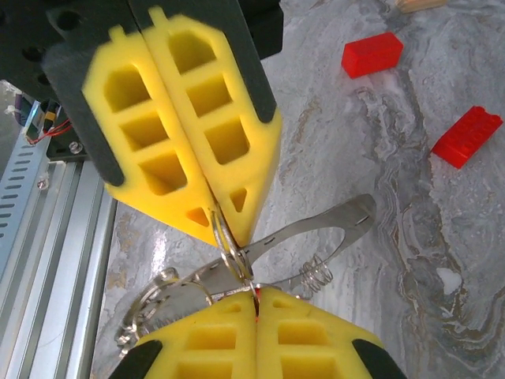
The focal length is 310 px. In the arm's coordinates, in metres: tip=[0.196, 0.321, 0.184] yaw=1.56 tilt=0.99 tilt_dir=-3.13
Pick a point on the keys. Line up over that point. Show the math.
Keys: at (232, 257)
Going straight down, the gripper lands at: (263, 349)
Error right in the image ≈ -0.007 m
Error up in the image ≈ 0.013 m
Image right, in the arm's axes = (cos(yaw), sin(yaw)) = (cos(1.56), sin(1.56)) = (0.011, 1.000)
Image up, in the arm's axes = (-sin(yaw), cos(yaw)) = (-1.000, 0.011)
Move = error right * image right + error up * image up = -0.007 * (0.011, 1.000) + 0.013 * (-1.000, 0.011) = (-0.013, -0.007) m
New position = tip + move = (0.196, 0.321) + (-0.013, -0.007) = (0.183, 0.314) m
Length of the move = sqrt((-0.013)^2 + (-0.007)^2) = 0.015 m
Lined up already (within 0.02 m)? 0.015 < 0.02, so yes
